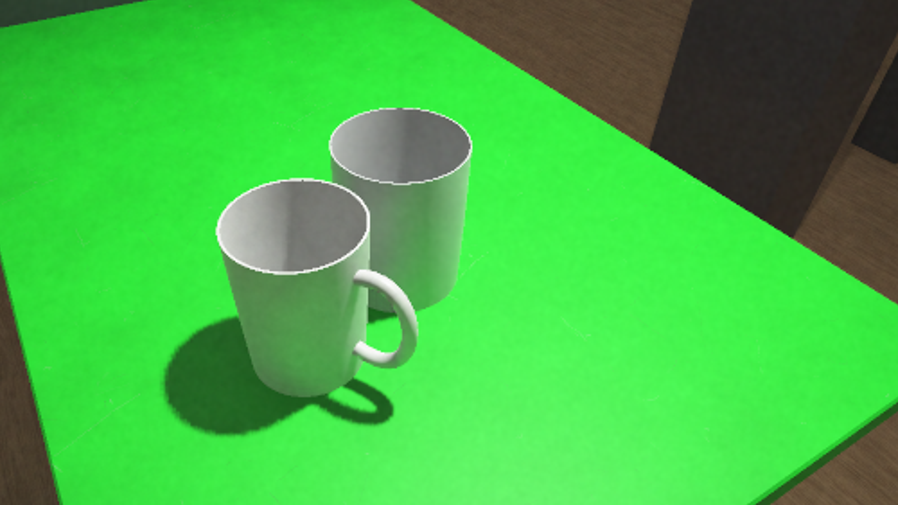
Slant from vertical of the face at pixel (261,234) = 3°
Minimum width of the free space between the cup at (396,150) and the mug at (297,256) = 1.2 centimeters
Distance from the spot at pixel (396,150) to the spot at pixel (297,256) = 11.6 centimeters
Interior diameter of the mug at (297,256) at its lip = 8.6 centimeters
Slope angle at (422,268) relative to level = 89°
